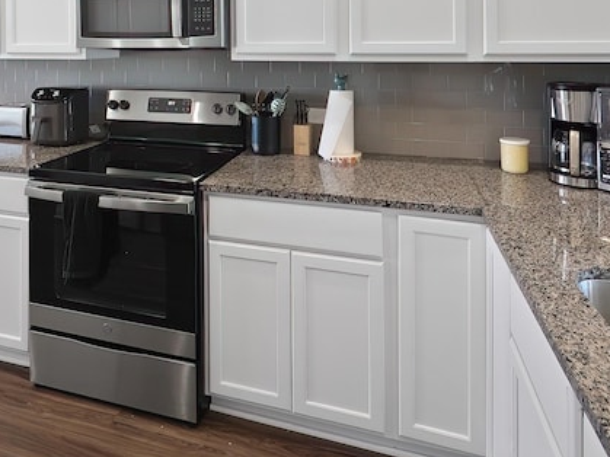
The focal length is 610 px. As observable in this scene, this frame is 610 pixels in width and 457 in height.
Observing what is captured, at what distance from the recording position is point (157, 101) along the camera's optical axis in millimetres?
2796

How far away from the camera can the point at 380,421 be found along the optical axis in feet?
6.96

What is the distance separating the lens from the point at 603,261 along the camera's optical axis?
1.41 m

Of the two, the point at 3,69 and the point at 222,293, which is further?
the point at 3,69

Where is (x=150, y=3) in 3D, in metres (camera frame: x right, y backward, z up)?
(-0.65, -2.48, 0.95)

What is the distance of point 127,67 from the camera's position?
2952 mm

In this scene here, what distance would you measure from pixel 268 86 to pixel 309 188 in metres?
0.84

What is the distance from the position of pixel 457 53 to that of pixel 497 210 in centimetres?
66

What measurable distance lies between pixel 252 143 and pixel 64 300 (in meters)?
1.02

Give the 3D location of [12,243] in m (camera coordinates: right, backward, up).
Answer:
(-1.24, -2.49, -0.07)

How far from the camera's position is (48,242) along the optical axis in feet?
7.84

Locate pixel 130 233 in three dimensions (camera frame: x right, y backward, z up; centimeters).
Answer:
(-66, -225, -2)

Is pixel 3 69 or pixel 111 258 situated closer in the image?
pixel 111 258

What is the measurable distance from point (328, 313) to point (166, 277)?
0.61 metres

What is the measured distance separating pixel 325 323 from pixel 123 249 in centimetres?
81

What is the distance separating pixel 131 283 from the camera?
2289 mm

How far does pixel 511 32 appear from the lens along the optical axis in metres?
2.12

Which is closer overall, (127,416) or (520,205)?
(520,205)

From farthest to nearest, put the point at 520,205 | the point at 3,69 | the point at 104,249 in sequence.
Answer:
the point at 3,69, the point at 104,249, the point at 520,205

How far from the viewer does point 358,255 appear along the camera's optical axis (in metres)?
2.04

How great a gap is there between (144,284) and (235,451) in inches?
26.9

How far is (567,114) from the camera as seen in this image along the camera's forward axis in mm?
2130

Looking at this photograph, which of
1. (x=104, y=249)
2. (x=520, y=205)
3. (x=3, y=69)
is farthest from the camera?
(x=3, y=69)
